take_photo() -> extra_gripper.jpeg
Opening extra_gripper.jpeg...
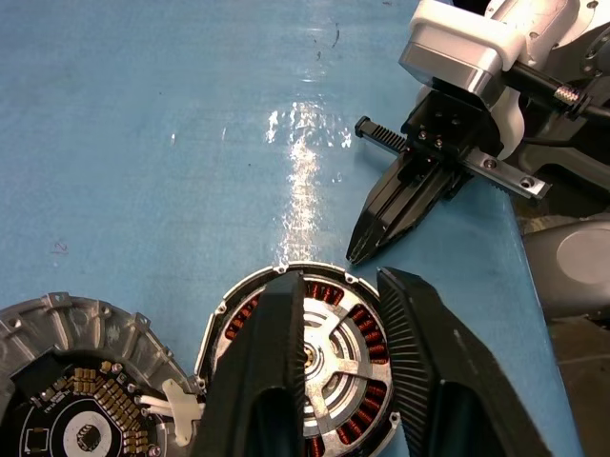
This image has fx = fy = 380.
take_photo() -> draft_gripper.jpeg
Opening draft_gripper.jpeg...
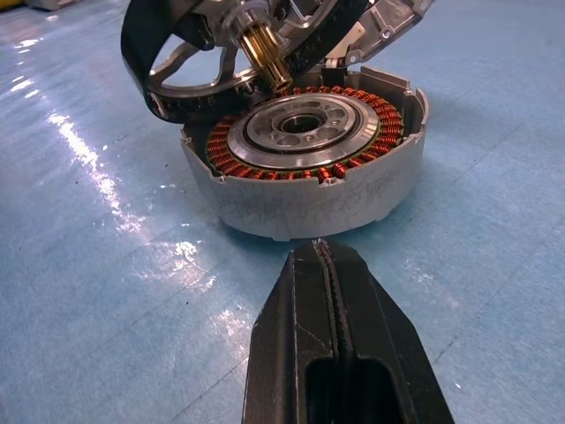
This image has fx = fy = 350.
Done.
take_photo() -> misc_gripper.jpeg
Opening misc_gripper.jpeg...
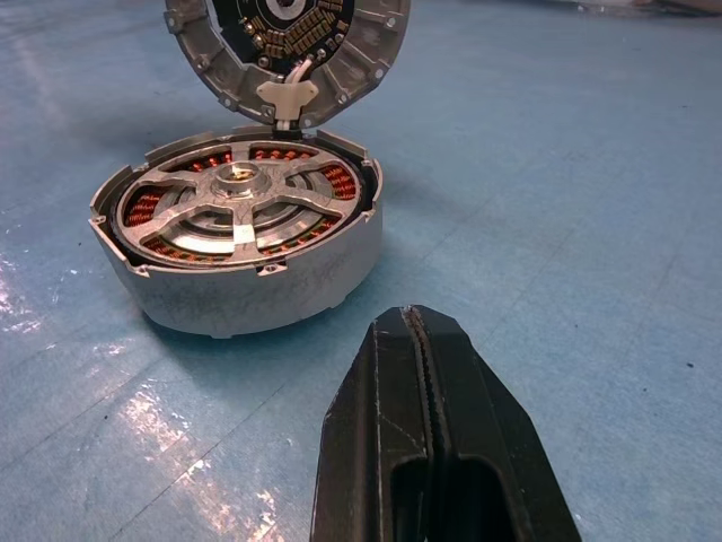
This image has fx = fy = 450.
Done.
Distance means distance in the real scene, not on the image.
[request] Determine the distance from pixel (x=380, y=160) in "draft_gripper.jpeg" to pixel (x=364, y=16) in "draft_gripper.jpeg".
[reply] Approximately 3.6 inches
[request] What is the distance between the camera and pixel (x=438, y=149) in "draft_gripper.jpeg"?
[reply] Approximately 6.5 inches
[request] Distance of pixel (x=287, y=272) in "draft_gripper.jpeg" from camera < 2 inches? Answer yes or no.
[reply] No
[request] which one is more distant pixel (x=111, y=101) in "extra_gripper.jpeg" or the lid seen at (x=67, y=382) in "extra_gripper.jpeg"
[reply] Pixel (x=111, y=101) in "extra_gripper.jpeg"
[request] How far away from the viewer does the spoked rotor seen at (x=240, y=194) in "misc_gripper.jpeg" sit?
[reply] Approximately 6.0 inches
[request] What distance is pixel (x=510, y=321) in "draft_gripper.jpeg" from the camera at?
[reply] Approximately 4.1 inches
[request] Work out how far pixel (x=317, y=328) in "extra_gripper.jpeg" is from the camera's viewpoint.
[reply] Approximately 6.2 inches
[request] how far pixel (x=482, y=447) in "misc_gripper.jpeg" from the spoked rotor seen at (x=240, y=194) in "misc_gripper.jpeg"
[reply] Approximately 4.7 inches
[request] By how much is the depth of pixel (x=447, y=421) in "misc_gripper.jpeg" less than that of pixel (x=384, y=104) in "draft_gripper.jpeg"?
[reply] 3.4 inches
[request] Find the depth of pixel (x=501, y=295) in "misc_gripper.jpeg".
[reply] Approximately 6.3 inches
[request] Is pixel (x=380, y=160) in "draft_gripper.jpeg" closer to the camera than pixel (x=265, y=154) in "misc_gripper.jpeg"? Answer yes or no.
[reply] Yes
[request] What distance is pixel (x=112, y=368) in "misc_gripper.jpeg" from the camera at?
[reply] Approximately 5.7 inches
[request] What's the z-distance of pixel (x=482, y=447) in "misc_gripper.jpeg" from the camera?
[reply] Approximately 2.4 inches
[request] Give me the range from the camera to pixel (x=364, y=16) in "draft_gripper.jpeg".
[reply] Approximately 6.4 inches
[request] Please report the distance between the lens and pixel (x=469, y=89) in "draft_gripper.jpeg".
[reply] Approximately 7.9 inches
